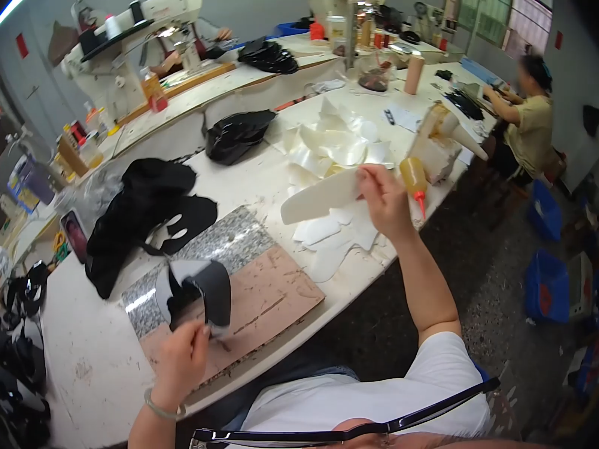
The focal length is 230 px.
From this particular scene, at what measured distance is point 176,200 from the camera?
553 millimetres

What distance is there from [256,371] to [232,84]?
2.875ft

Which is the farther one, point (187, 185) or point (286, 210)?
point (187, 185)

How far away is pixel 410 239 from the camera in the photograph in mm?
303

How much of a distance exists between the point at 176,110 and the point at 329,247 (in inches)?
26.36

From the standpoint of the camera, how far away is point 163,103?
64.5cm

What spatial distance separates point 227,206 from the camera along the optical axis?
55.0 cm

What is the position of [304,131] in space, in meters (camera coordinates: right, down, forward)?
(0.014, -0.223, 0.522)

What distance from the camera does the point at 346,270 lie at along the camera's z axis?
464mm

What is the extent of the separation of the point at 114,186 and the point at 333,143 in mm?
658

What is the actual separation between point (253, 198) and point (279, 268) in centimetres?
20.5

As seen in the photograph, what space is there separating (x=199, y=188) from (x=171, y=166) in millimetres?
126

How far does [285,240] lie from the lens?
50.5cm

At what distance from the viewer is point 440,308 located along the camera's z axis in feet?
1.033

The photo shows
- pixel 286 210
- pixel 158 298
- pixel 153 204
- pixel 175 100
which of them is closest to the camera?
pixel 286 210

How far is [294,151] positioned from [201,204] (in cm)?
28.0

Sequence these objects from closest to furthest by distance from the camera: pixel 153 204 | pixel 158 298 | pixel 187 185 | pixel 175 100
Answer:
pixel 158 298, pixel 153 204, pixel 187 185, pixel 175 100

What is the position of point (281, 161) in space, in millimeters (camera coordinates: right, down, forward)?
(-50, -176, 625)

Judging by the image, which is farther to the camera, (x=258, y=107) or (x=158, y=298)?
(x=258, y=107)

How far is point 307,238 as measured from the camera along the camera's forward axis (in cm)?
50.1

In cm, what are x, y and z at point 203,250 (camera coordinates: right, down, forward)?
(-20.6, 5.7, 46.5)

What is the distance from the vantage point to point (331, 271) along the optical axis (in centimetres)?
46.6
